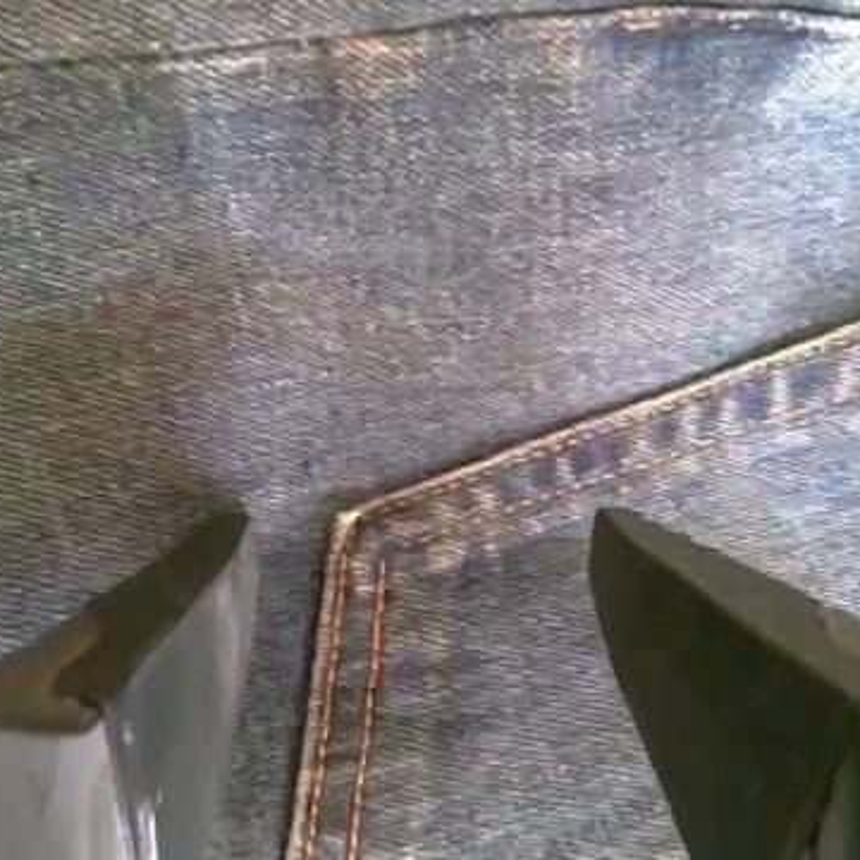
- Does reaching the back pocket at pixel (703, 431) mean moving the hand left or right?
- right
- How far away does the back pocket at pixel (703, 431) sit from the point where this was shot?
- 123 mm
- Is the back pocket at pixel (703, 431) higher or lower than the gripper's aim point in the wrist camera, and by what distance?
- 13 mm up
